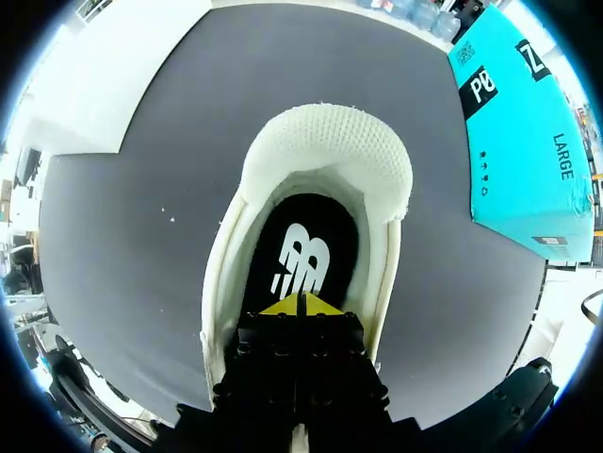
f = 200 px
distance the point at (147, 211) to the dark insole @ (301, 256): 6.1 in
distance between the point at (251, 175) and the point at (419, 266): 6.5 in
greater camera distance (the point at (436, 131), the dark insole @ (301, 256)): The point at (436, 131)
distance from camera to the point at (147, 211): 5.9 in
